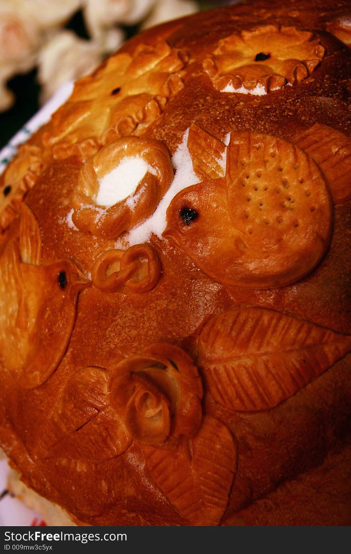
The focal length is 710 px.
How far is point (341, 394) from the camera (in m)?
0.335
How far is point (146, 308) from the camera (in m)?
0.355
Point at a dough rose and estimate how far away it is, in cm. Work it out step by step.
Pixel: (157, 395)
Opposite edges: (145, 349), (170, 443)
Size in pixels = √((170 - 145)² + (443 - 349)²) = 97 px
Physical size ≈ 4.7 cm
Depth = focal length × physical size / size in pixels = 710 × 4.7 / 97 = 34.4 cm
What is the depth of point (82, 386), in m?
0.361
